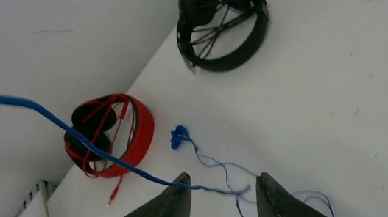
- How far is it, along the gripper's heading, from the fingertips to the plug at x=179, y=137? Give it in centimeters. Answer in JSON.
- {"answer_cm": 23.7}
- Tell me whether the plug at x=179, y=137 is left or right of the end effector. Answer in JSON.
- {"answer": "left"}
